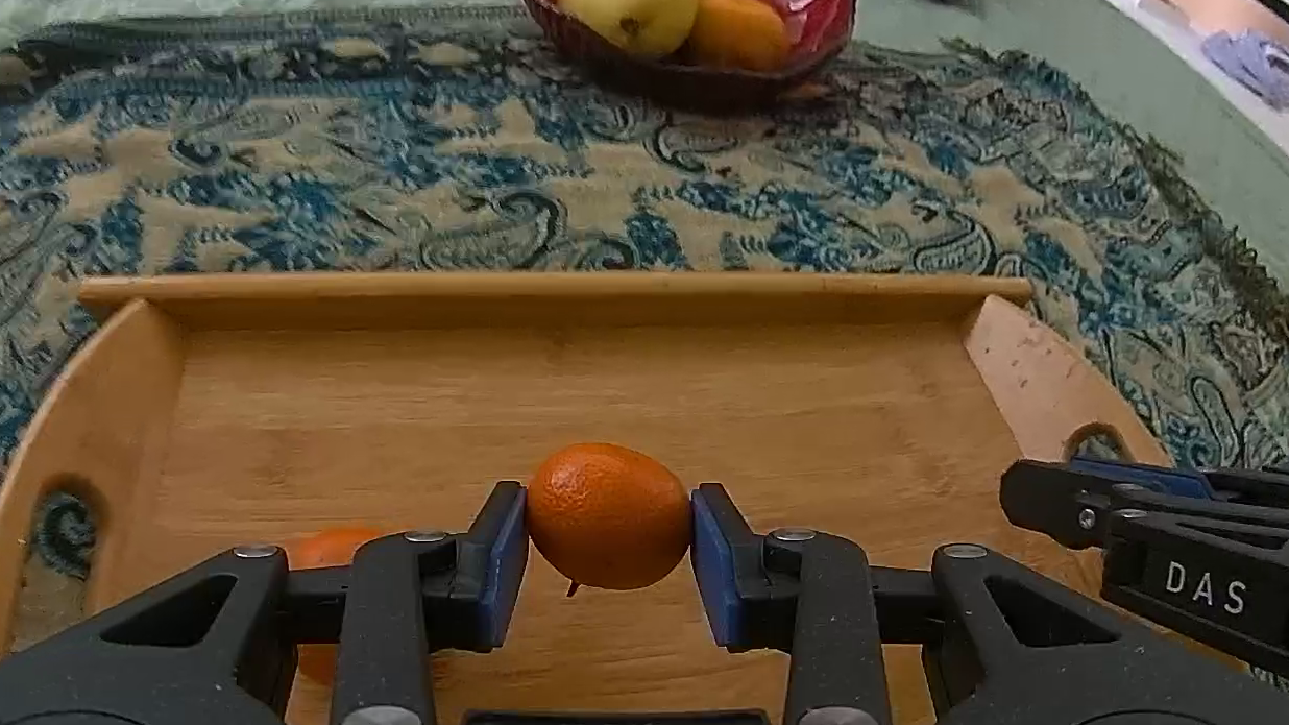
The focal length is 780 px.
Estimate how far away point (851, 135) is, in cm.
42.3
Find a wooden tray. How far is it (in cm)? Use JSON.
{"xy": [119, 376], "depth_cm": 20.5}
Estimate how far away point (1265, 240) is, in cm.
48.0
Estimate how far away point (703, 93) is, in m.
0.42
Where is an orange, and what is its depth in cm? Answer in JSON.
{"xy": [609, 529], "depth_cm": 13.8}
